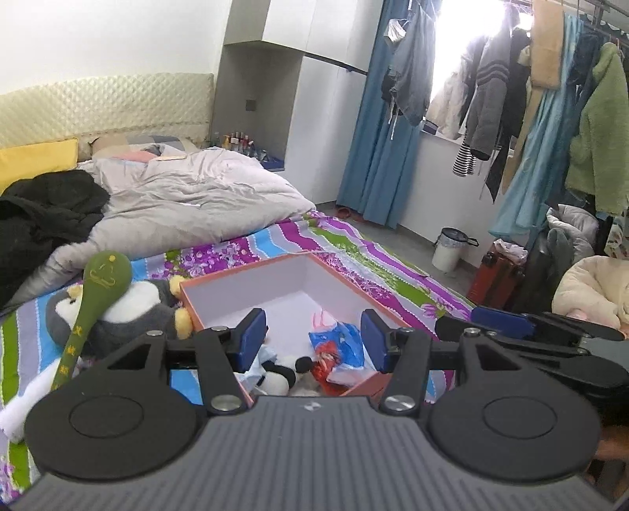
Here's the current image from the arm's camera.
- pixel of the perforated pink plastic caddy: not in view
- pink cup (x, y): no pink cup in this image
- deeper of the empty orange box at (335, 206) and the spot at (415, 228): not in view
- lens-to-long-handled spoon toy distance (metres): 0.413
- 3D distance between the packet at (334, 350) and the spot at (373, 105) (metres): 2.315
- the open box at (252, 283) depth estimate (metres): 0.628
